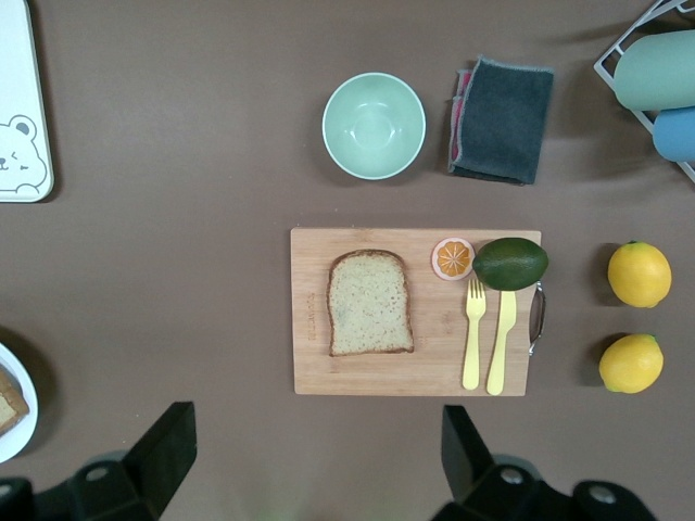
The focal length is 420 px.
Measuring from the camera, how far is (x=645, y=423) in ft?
2.014

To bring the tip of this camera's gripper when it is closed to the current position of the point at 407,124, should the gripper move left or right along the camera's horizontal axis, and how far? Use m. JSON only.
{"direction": "right", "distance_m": 0.081}

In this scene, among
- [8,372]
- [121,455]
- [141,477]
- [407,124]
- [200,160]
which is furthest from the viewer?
[121,455]

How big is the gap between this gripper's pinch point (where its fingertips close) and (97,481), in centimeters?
8.1

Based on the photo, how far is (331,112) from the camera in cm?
49.8

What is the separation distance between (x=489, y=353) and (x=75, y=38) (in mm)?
678

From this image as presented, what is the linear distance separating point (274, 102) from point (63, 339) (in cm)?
45.6

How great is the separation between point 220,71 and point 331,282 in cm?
30.6

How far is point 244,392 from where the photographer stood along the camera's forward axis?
2.023 ft

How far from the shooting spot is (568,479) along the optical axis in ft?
2.083

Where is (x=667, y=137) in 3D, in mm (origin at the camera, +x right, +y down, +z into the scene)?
(358, -141, 469)

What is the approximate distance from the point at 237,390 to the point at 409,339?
264 mm

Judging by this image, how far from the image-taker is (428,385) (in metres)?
0.595

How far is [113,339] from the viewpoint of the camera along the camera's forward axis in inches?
23.81

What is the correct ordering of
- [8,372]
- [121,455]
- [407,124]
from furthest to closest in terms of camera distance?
[121,455], [8,372], [407,124]

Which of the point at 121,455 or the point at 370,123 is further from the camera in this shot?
the point at 121,455

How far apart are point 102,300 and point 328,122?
405mm

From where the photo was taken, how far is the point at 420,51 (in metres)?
0.519

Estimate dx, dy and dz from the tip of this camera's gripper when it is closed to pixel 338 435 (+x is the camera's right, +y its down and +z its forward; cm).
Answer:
(-0.7, 20.0, 46.4)

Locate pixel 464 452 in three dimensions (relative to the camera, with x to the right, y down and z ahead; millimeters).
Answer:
(32, 54, 118)

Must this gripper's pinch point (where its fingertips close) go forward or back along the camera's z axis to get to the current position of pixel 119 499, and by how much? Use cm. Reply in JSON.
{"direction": "back", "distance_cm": 6.8}

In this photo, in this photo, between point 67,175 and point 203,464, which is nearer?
point 67,175

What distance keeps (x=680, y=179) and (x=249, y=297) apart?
59.5 centimetres

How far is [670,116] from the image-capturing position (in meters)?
0.464

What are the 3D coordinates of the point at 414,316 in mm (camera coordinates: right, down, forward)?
(87, 74, 574)

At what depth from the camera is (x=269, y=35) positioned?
519 mm

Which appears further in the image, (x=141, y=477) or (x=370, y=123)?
(x=370, y=123)
